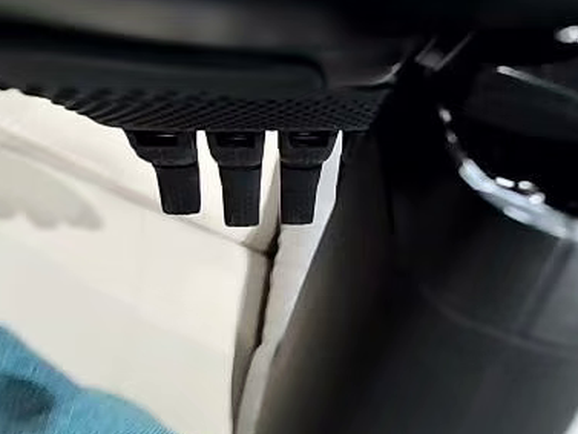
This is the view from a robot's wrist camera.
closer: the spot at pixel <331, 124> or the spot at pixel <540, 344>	the spot at pixel <540, 344>
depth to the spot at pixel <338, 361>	78 millimetres
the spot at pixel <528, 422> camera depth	70 millimetres
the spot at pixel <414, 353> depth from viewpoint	69 millimetres
